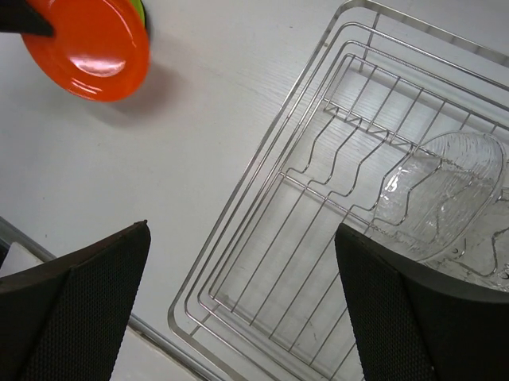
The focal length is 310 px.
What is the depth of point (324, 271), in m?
0.413
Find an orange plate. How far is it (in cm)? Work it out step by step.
Position in the image: (96, 53)
Edge pixels: (29, 50), (149, 50)
Apparent size = 149 - 29 = 120 px
True size ≈ 14.7 cm
Depth = focal length × true size / apparent size = 310 × 14.7 / 120 = 38.0 cm
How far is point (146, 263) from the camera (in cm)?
47.6
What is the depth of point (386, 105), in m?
0.396
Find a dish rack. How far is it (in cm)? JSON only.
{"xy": [387, 81], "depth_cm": 39.5}
